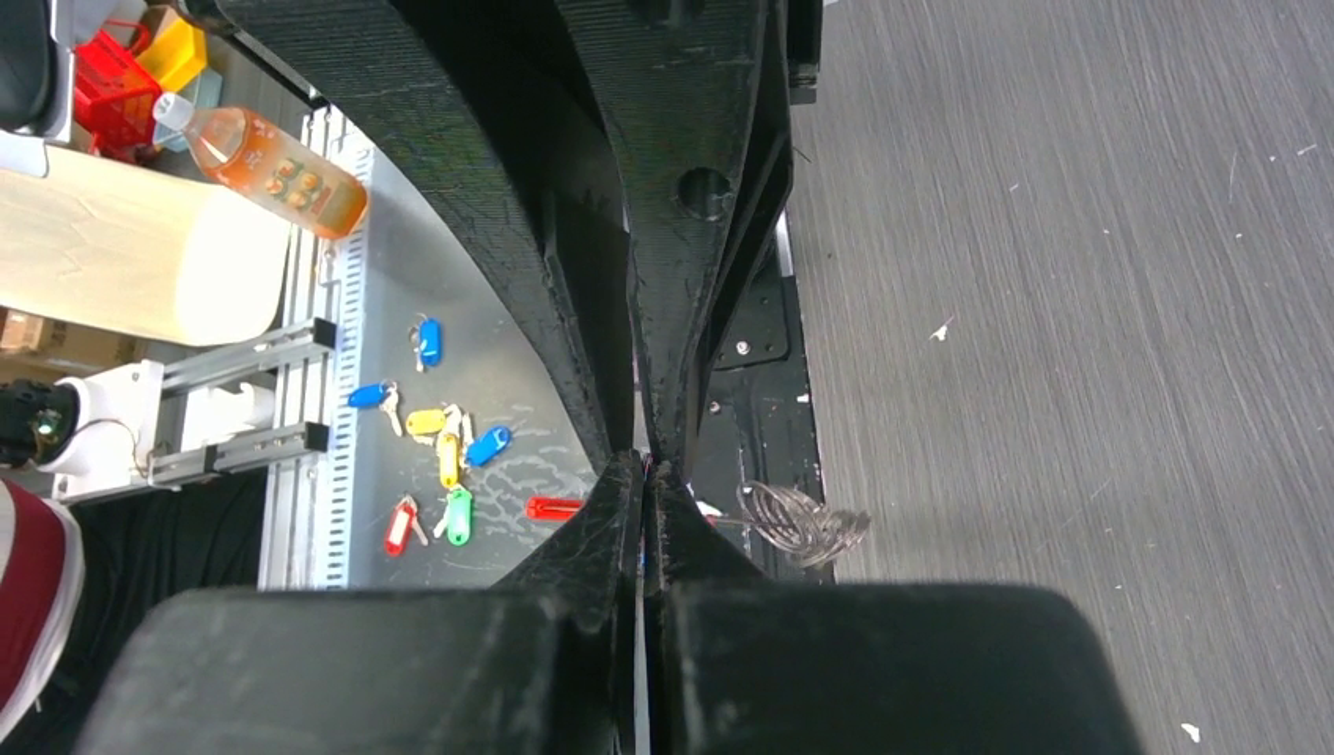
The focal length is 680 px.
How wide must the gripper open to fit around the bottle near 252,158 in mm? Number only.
74
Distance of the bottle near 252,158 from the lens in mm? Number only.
647
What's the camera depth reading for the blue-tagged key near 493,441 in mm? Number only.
623
